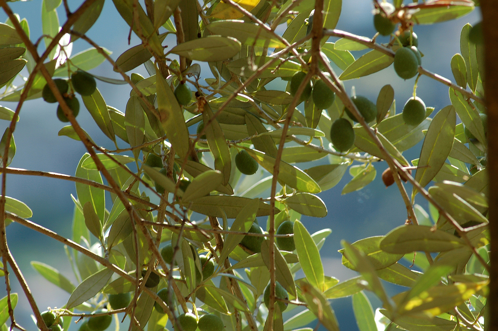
(1) Could you work out the distance between the cluster of olives near <70, 98> and the unripe olive near <342, 135> in centimetres?
Solution: 15.8 cm
(2) For a two-finger grasp, how wide is the cluster of olives near <70, 98> in centimetres?
Solution: 2.9 cm
(3) How much is the width of the unripe olive near <342, 135> in centimetres?
Solution: 1.4 cm
(4) How far from the camera would you say the unripe olive near <342, 135> is in centimetres?
Solution: 36.0 cm
(5) What width must the gripper clear to close on the green leaf near <225, 206> in centimetres?
Solution: 1.4 cm
(6) What's the camera's distance to the green leaf near <225, 206> in centimetres?
Solution: 39.4 cm
